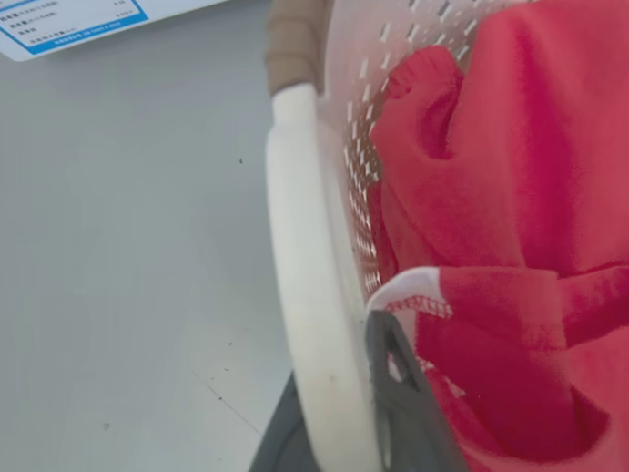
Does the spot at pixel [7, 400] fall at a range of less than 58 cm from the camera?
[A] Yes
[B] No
[A] Yes
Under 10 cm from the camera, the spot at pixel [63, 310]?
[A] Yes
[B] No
[B] No
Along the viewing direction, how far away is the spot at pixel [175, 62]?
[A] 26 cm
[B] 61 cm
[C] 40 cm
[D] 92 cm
[A] 26 cm
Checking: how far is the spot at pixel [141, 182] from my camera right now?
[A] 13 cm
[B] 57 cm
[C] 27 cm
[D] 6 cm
[C] 27 cm
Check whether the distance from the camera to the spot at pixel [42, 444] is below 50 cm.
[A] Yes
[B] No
[A] Yes
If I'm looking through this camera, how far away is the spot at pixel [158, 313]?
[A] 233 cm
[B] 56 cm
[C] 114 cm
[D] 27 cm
[D] 27 cm
